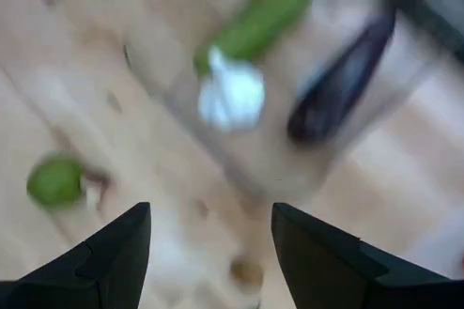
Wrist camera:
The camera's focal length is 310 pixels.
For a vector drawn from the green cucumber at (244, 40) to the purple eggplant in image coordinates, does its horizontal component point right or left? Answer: Right.
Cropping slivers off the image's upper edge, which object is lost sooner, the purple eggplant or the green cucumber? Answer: The green cucumber.
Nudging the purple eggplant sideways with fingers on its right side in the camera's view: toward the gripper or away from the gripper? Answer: Toward the gripper.
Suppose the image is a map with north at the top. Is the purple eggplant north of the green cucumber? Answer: No.
